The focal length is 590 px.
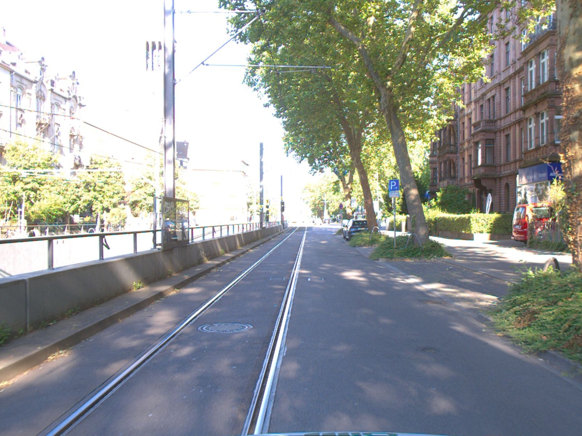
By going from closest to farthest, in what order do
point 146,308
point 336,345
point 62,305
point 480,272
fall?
1. point 336,345
2. point 62,305
3. point 146,308
4. point 480,272

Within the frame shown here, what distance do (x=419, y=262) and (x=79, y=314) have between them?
539 inches

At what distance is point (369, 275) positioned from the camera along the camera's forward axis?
16016mm

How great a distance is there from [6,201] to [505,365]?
51064 millimetres

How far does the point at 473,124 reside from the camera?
51928mm

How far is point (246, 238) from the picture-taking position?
104 ft

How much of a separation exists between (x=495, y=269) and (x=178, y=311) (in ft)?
31.9

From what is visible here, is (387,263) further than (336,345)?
Yes

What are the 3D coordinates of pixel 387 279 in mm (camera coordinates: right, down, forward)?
(2489, 1516, 15057)

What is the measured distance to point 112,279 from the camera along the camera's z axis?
10282 mm

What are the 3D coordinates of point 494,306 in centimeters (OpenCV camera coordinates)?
(359, 149, 1022)

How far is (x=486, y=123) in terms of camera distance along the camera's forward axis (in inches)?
1947

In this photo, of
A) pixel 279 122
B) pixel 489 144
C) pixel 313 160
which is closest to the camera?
pixel 279 122

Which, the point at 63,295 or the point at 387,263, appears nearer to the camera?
the point at 63,295

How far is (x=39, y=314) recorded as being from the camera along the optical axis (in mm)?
7585

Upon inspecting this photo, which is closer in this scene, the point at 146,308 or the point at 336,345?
the point at 336,345

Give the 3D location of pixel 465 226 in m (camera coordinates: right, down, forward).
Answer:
(11.21, 0.54, 37.21)

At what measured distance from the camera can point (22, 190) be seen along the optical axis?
142 feet

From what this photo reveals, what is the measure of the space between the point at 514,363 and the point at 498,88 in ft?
153

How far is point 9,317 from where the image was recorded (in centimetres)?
683

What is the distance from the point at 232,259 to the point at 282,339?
14.6 metres

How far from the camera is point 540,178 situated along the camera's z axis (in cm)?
3628

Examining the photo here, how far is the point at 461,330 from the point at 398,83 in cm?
1482
